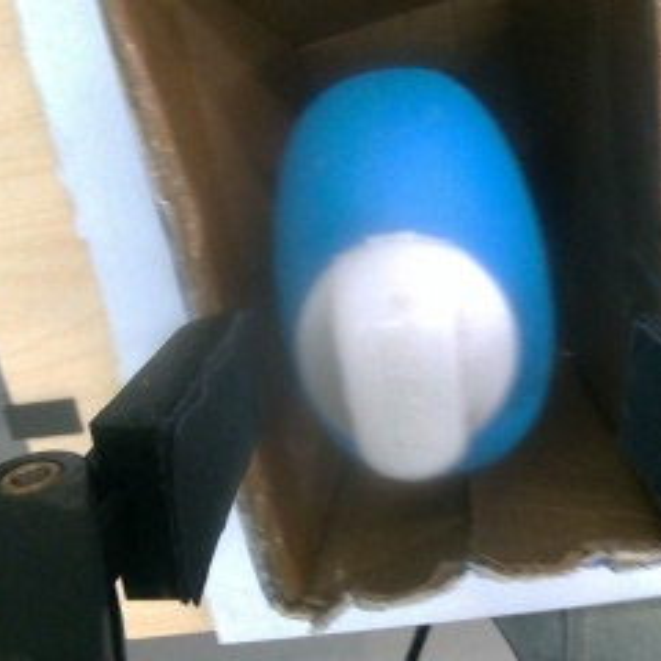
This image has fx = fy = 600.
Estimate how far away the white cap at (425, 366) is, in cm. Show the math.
Physical size ≈ 4.0 cm
Edges: (327, 267), (482, 423)
Size in the image = √((482 − 327)² + (423 − 267)²) = 220 px
Distance = focal length × physical size ÷ size in the image = 600 × 4.0 ÷ 220 = 10.9 cm
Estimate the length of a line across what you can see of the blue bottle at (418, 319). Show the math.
Physical size ≈ 7.9 cm
Edges: (372, 71), (448, 475)
Size in the image = √((448 − 372)² + (475 − 71)²) = 411 px
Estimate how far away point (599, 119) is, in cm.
13.7
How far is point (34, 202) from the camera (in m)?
0.31
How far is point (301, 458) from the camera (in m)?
0.15
